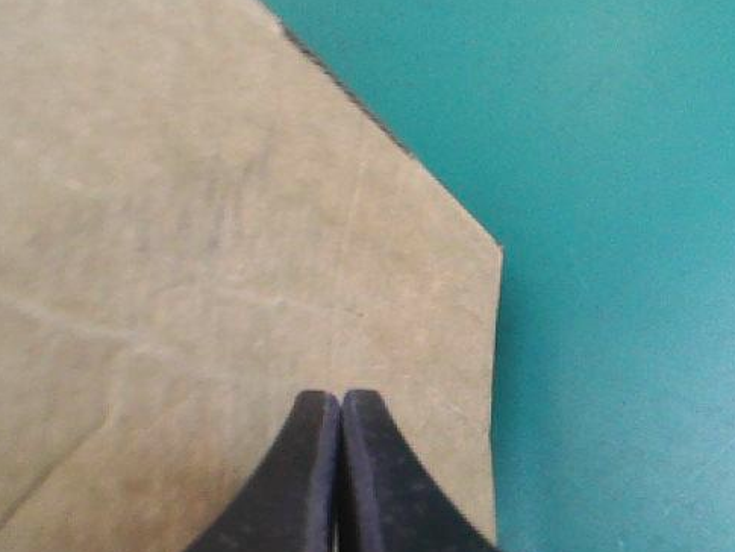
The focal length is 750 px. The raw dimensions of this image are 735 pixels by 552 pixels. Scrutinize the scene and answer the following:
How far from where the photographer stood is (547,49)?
0.964 feet

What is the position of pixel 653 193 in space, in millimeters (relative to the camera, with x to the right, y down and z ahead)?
(95, -28, 255)

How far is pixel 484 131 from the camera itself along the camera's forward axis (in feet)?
0.971

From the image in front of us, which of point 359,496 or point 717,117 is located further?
point 717,117

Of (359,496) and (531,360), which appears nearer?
(359,496)

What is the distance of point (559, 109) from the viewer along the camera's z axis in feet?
0.926

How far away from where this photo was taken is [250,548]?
0.076 metres

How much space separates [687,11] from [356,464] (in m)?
0.240

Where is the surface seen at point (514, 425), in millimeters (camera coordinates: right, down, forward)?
(48, 49, 253)

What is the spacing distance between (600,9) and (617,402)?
149 mm

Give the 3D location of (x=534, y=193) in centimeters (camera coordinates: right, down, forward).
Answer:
(6.1, -3.0, 27.7)

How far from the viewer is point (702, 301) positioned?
0.238m

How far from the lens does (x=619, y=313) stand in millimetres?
248

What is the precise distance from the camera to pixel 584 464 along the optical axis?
0.238 m

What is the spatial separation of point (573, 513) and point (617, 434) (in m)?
0.027

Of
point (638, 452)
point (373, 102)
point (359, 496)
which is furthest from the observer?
point (373, 102)

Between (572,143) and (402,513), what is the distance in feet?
0.713

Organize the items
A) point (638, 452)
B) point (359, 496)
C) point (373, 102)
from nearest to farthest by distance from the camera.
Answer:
1. point (359, 496)
2. point (638, 452)
3. point (373, 102)

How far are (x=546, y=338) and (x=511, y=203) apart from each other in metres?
0.053

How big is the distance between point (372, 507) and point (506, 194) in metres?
0.211

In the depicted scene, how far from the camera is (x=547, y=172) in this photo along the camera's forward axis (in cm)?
27.7

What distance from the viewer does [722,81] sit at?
0.840ft

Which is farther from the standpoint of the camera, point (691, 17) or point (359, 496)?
point (691, 17)
